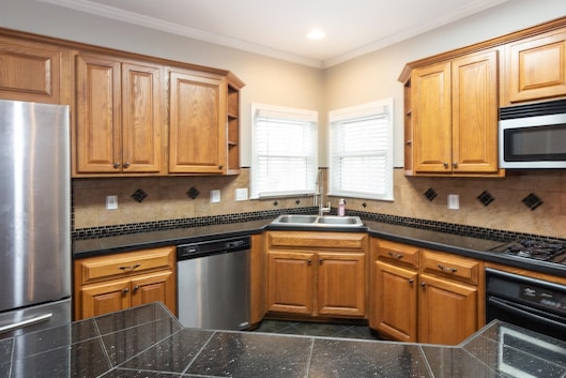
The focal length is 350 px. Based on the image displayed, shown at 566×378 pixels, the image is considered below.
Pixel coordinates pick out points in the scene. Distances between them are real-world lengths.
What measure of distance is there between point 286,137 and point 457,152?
184 cm

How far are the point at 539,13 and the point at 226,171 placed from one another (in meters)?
2.67

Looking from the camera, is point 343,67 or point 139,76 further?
point 343,67

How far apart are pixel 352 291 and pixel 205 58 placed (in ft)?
8.33

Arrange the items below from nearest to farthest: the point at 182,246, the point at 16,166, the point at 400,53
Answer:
the point at 16,166
the point at 182,246
the point at 400,53

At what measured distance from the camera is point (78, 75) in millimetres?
2468

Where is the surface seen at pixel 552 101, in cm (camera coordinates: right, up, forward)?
(163, 53, 203)

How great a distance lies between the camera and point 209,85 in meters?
3.03

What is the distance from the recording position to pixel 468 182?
283 centimetres

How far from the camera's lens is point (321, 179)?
3889mm

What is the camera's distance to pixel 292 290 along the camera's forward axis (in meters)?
3.12

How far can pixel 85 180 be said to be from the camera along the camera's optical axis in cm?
280

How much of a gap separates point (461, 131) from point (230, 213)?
7.26 feet

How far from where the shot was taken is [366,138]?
3.64 m

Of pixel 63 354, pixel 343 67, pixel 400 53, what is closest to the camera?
pixel 63 354

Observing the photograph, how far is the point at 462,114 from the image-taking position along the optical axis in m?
2.49

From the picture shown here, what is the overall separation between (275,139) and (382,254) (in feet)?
5.50

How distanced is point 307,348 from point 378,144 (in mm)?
2828

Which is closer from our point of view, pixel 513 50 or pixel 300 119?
pixel 513 50

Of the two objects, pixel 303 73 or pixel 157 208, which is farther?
pixel 303 73

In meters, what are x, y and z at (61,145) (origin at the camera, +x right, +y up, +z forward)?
(-1.33, 0.27, 2.14)

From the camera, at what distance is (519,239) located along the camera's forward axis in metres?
2.51

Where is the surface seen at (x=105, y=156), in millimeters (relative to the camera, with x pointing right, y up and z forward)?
(-1292, 236, 2592)
